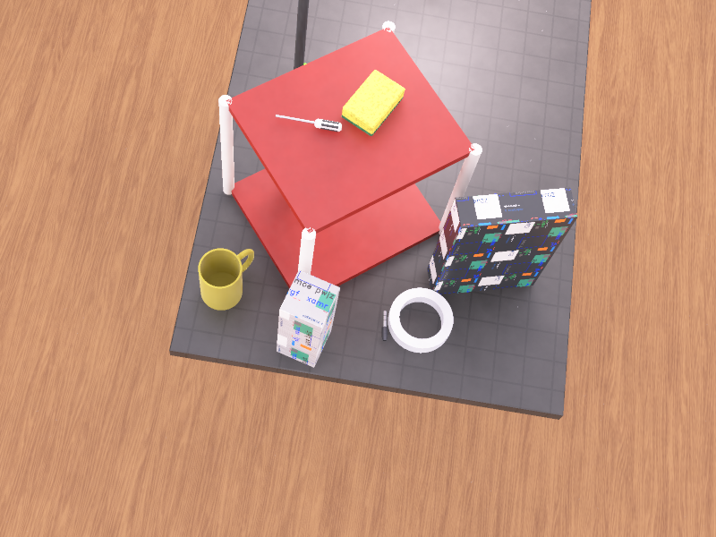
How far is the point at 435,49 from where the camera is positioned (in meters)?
2.054

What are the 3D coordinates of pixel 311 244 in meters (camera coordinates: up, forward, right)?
(0.035, 1.568, -0.068)

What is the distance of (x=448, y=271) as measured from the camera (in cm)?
175.8

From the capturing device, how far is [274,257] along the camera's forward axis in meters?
1.840

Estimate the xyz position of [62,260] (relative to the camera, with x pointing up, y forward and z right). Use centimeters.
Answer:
(2.0, 275.5, -76.3)

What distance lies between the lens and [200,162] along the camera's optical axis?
290.2 centimetres

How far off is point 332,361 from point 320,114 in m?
0.423

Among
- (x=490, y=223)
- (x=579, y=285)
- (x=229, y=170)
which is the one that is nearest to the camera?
(x=490, y=223)

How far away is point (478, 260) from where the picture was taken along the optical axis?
1.733 m

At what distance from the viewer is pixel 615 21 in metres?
3.216

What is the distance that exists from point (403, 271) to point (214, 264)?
1.079 ft

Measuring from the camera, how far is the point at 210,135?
9.635 ft

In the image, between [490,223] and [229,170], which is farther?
[229,170]

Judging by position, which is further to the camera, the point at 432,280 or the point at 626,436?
the point at 626,436

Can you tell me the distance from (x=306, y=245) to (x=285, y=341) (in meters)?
0.223

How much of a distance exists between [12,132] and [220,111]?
1445 millimetres

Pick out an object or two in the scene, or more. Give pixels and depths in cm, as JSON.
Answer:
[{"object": "box", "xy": [499, 240], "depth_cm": 166.5}]

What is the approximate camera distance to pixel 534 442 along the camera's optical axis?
2.684m
